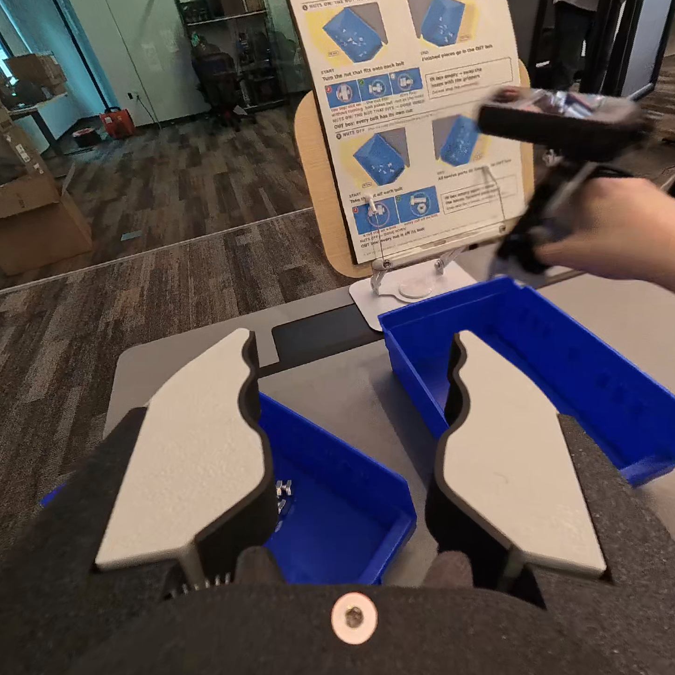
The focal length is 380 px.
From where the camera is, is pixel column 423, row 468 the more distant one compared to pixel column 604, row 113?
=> Yes
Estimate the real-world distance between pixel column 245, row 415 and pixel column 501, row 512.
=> 2.3 inches
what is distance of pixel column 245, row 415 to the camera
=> 3.5 inches
